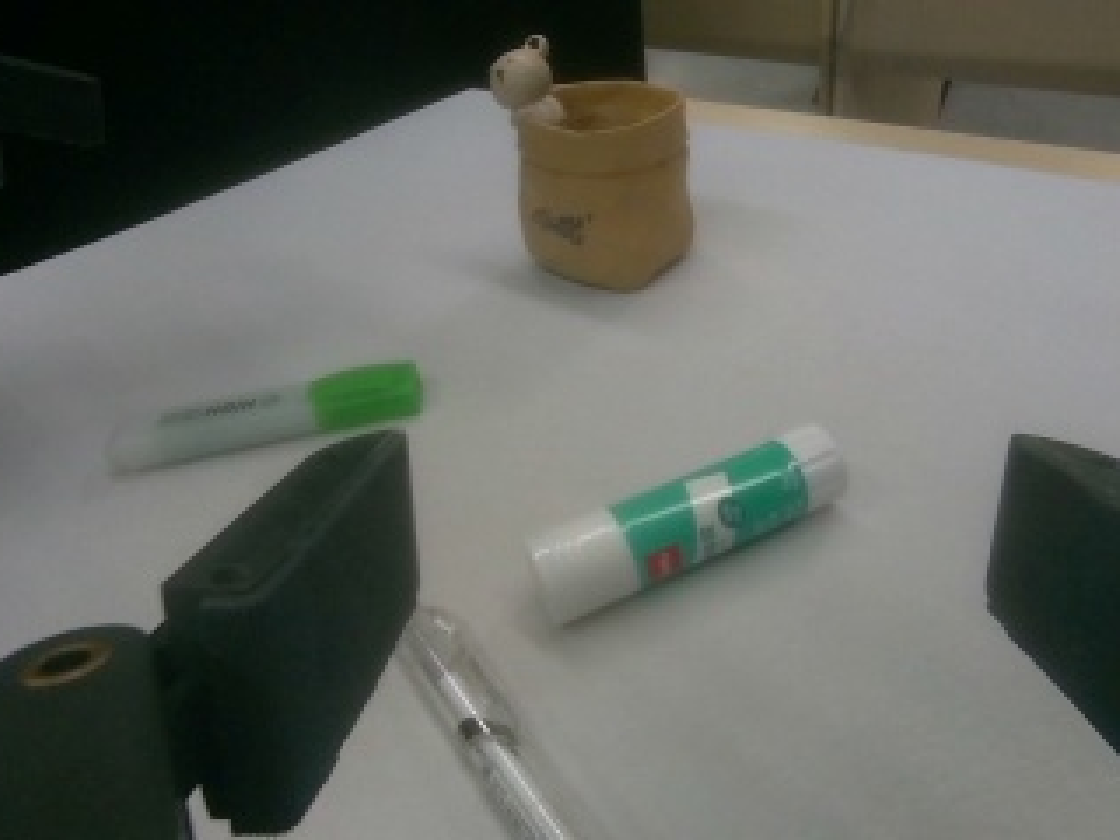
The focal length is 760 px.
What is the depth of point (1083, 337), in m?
0.29
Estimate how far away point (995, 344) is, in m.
0.30
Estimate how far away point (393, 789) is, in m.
0.18
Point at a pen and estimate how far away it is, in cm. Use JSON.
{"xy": [449, 673], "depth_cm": 20.5}
